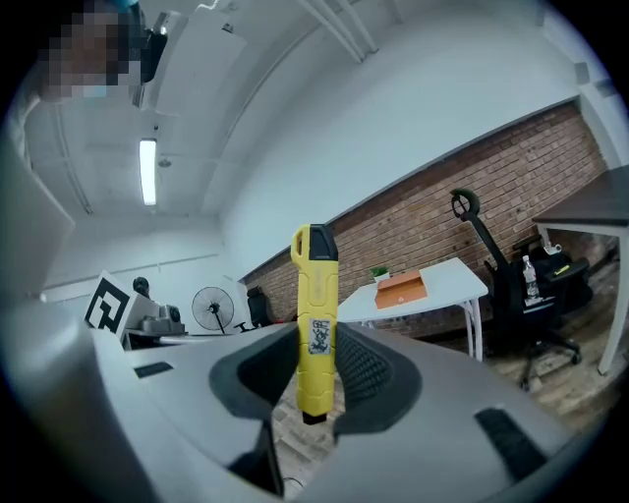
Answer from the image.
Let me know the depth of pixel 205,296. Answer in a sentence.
Pixel 205,296 sits 2330mm from the camera.
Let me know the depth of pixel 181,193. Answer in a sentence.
Pixel 181,193 sits 2222mm from the camera.
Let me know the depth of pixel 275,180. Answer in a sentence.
Pixel 275,180 sits 1838mm from the camera.
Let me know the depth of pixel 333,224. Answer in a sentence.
Pixel 333,224 sits 1560mm from the camera.
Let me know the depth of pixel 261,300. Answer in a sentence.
Pixel 261,300 sits 2501mm from the camera.
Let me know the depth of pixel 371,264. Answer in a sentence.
Pixel 371,264 sits 1360mm from the camera.
